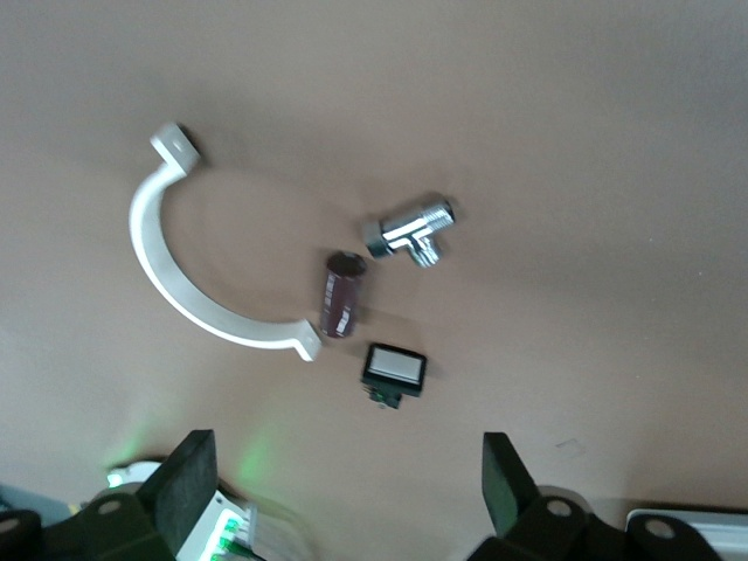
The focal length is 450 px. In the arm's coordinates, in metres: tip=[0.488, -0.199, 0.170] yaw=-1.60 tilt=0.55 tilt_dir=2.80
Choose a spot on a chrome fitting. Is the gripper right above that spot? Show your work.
Chrome fitting: pixel (411, 229)
Where the gripper would land: (404, 243)
Offset right in the image ≈ 0.005 m
Offset up in the image ≈ 0.010 m
Image right, in the arm's axes = (cos(yaw), sin(yaw)) = (cos(-1.60), sin(-1.60)) = (-0.029, -1.000)
Image up, in the arm's axes = (-sin(yaw), cos(yaw)) = (1.000, -0.029)
Move = offset right × image right + offset up × image up = 0.005 × (-0.029, -1.000) + 0.010 × (1.000, -0.029) = (0.010, -0.005) m
New position = tip + move = (0.488, -0.199) + (0.010, -0.005) = (0.498, -0.204) m
Distance to move = √(0.010² + (-0.005)²) = 0.011 m
Lined up (within 0.02 m)? 0.011 < 0.02, so yes
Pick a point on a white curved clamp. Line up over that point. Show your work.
White curved clamp: pixel (173, 281)
Where the gripper would land: (404, 243)
Offset right in the image ≈ -0.186 m
Offset up in the image ≈ -0.056 m
Image right, in the arm's axes = (cos(yaw), sin(yaw)) = (cos(-1.60), sin(-1.60)) = (-0.029, -1.000)
Image up, in the arm's axes = (-sin(yaw), cos(yaw)) = (1.000, -0.029)
Move = offset right × image right + offset up × image up = -0.186 × (-0.029, -1.000) + (-0.056) × (1.000, -0.029) = (-0.051, 0.188) m
New position = tip + move = (0.488, -0.199) + (-0.051, 0.188) = (0.437, -0.011) m
Distance to move = √((-0.051)² + 0.188²) = 0.195 m
Lined up before the move (within 0.02 m)? 0.195 ≥ 0.02, so no
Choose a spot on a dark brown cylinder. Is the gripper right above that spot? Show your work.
Dark brown cylinder: pixel (341, 296)
Where the gripper would land: (404, 243)
Offset right in the image ≈ -0.043 m
Offset up in the image ≈ -0.043 m
Image right, in the arm's axes = (cos(yaw), sin(yaw)) = (cos(-1.60), sin(-1.60)) = (-0.029, -1.000)
Image up, in the arm's axes = (-sin(yaw), cos(yaw)) = (1.000, -0.029)
Move = offset right × image right + offset up × image up = -0.043 × (-0.029, -1.000) + (-0.043) × (1.000, -0.029) = (-0.042, 0.044) m
New position = tip + move = (0.488, -0.199) + (-0.042, 0.044) = (0.446, -0.155) m
Distance to move = √((-0.042)² + 0.044²) = 0.061 m
Lined up (within 0.02 m)? 0.061 ≥ 0.02, so no
